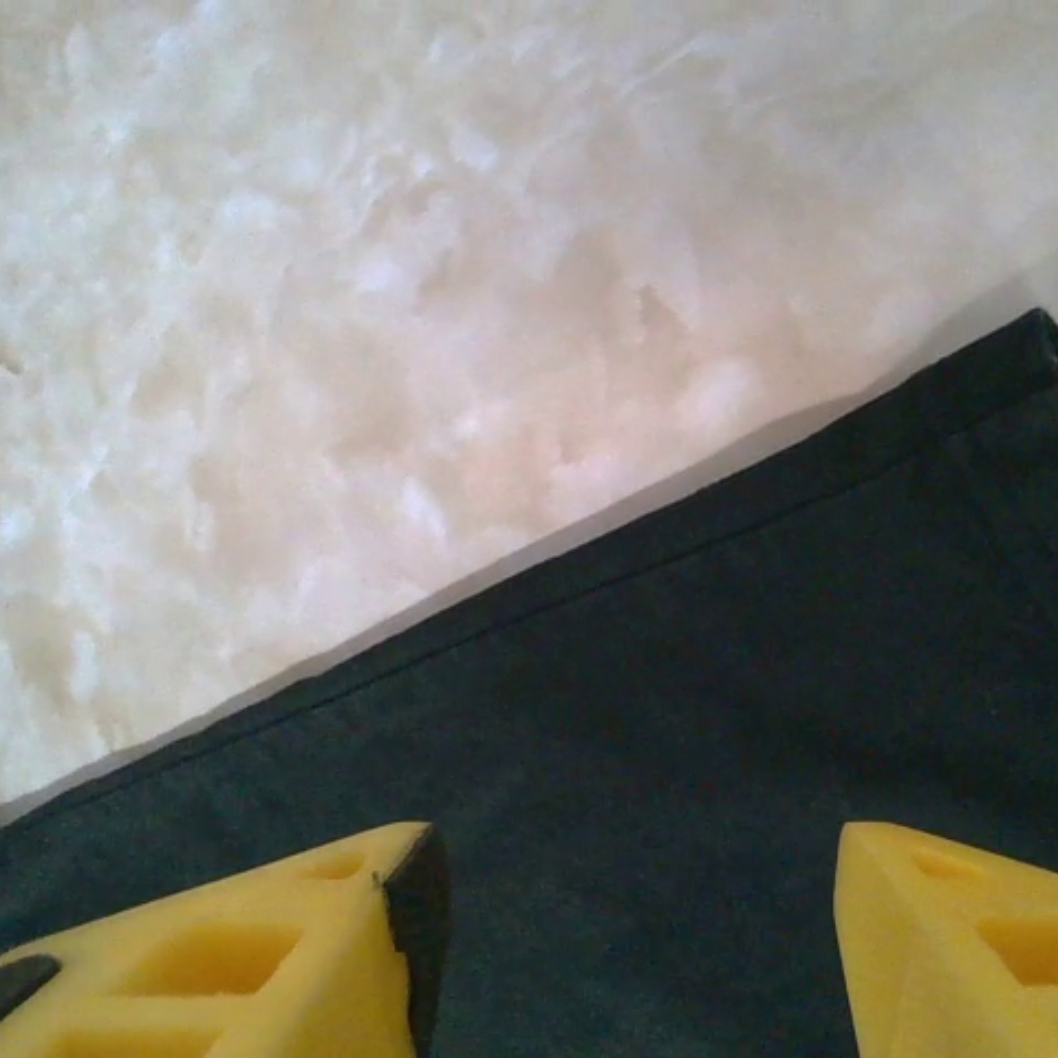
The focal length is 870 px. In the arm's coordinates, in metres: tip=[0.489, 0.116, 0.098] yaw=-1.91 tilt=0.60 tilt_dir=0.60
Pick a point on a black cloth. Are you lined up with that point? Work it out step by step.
Black cloth: at (940, 618)
Going straight down, the gripper lands at: (845, 681)
Gap right in the image ≈ 0.017 m
Gap up in the image ≈ 0.014 m
Image right, in the arm's axes = (cos(yaw), sin(yaw)) = (cos(-1.91), sin(-1.91)) = (-0.333, -0.943)
Image up, in the arm's axes = (-sin(yaw), cos(yaw)) = (0.943, -0.333)
Move = gap right · image right + gap up · image up = 0.017 · (-0.333, -0.943) + 0.014 · (0.943, -0.333) = (0.008, -0.021) m
Target = tip + move = (0.489, 0.116) + (0.008, -0.021) = (0.497, 0.095) m
Length of the move = √(0.008² + (-0.021)²) = 0.022 m
Lined up (within 0.02 m)? 0.022 ≥ 0.02, so no
